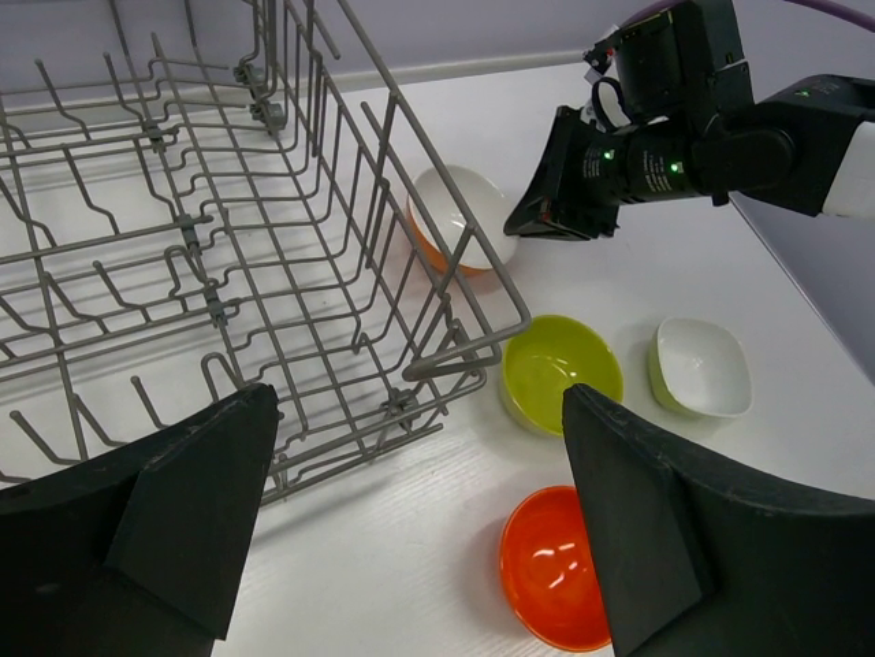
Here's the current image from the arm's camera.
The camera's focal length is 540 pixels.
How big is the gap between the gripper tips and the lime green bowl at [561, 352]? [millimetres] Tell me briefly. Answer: approx 376 millimetres
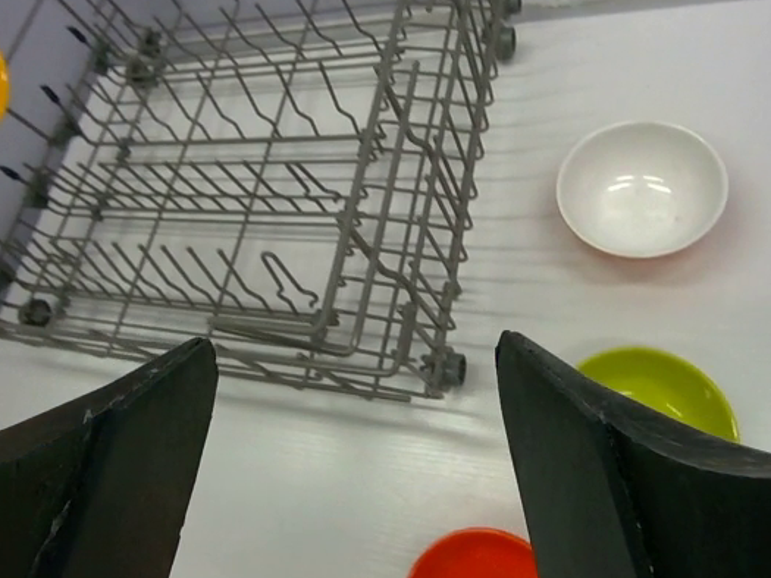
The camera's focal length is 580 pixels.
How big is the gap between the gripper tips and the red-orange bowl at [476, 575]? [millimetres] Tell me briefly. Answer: approx 311 millimetres
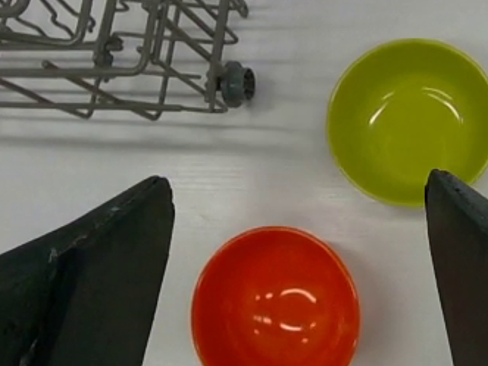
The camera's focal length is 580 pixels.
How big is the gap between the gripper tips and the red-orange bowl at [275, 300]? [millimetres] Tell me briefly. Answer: approx 279 millimetres
